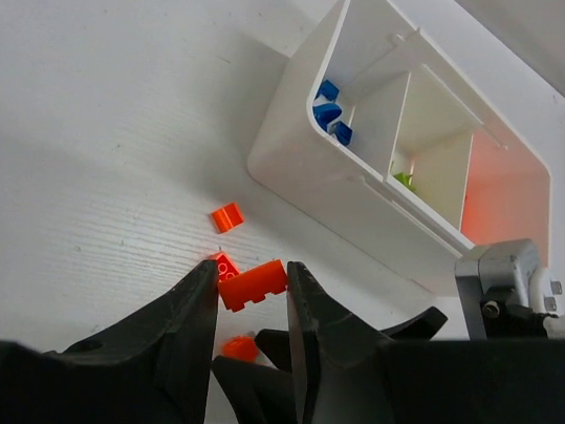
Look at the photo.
Prompt: Which has the lower depth value, the spot at 198,320 or the spot at 87,112?
Response: The spot at 198,320, I think.

Prompt: Which of these two is further from the camera: the spot at 329,275, the spot at 201,178?
Response: It's the spot at 329,275.

Prompt: The spot at 270,235 further away than the spot at 539,93?
Response: No

Prompt: Please tell me the depth of the spot at 381,162 as seen from the camera.
Response: Depth: 30.3 centimetres.

